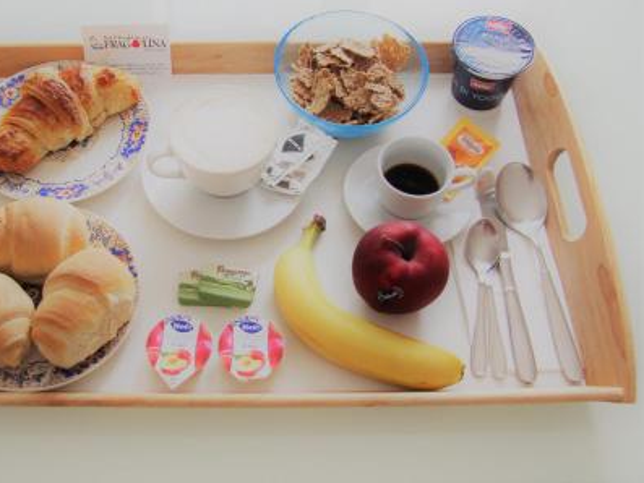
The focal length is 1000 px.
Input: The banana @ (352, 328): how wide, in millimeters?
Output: I'd put it at 41 millimeters.
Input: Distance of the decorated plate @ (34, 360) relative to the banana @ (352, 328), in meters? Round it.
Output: Approximately 0.25 meters.
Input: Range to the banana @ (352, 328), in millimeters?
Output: Roughly 790 millimeters.
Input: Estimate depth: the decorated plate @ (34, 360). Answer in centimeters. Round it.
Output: It's roughly 79 centimeters from the lens.
